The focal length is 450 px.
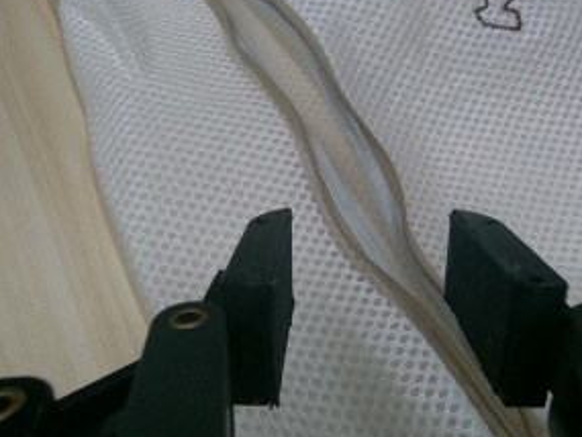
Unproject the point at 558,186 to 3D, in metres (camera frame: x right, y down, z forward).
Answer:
(0.103, -0.012, 0.161)

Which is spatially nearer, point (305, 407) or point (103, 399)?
point (103, 399)

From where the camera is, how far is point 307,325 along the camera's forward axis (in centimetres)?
14.5

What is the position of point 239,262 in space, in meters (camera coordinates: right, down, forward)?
(-0.009, 0.008, 0.081)

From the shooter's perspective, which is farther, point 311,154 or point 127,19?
point 127,19

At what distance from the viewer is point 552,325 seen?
2.68 inches

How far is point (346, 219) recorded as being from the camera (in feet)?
0.525

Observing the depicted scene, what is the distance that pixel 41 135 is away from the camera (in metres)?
0.190

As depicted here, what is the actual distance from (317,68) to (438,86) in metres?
0.050

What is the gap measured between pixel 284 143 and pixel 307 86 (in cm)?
2.8

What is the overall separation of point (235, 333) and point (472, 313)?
46mm

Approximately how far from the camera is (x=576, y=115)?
16.9 cm

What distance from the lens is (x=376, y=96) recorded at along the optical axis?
173mm

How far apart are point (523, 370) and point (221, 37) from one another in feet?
0.608

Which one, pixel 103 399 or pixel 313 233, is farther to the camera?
pixel 313 233

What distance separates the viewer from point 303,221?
0.161m

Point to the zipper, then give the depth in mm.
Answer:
(350, 195), 164 mm

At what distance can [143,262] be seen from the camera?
15.7cm
